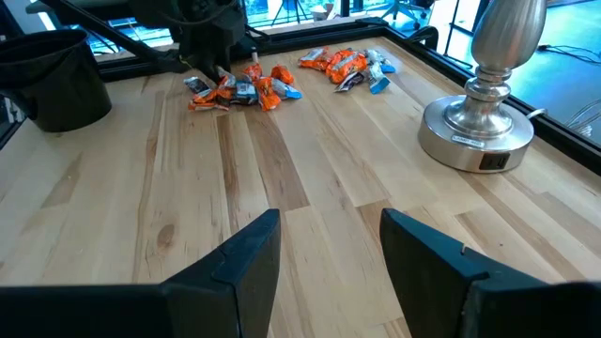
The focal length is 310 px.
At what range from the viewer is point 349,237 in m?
0.30

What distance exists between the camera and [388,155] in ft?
1.28

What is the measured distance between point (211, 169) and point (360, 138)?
203mm

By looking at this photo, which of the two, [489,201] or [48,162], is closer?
[489,201]

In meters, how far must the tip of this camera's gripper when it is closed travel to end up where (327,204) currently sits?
0.23

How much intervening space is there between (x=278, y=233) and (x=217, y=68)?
503 millimetres

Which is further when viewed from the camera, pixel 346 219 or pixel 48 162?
pixel 48 162

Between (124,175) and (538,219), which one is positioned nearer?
(538,219)

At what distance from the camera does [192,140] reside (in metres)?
0.44

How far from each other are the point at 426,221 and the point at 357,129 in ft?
0.58

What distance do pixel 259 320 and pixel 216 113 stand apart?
0.46 meters

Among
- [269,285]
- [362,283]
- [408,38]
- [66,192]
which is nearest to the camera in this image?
[269,285]

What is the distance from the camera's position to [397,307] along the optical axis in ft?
0.81

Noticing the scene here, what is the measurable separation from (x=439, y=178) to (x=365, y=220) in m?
0.11

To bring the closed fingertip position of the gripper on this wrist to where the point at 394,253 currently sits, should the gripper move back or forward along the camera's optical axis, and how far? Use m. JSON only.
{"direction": "back", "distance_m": 0.018}

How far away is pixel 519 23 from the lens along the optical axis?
28.4cm

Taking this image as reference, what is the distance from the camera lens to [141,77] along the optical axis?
0.62 metres

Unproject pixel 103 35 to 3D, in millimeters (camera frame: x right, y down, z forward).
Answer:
(-380, -250, 563)

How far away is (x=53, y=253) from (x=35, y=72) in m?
0.27

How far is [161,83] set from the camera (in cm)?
59.0

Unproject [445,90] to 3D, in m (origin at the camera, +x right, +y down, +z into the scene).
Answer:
(0.233, -0.131, 0.509)

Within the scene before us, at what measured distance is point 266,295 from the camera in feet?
0.27

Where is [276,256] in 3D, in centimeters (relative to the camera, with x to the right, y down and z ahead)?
(-0.9, 2.8, 9.6)

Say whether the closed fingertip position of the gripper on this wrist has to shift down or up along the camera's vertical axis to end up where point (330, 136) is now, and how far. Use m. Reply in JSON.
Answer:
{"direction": "up", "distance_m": 0.064}

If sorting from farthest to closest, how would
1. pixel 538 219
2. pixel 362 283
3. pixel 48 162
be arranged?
pixel 48 162 → pixel 538 219 → pixel 362 283

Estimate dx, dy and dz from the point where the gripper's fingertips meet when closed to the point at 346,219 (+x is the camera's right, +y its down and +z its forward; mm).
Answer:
(30, 34, 207)

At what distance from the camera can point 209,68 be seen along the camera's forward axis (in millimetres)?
506
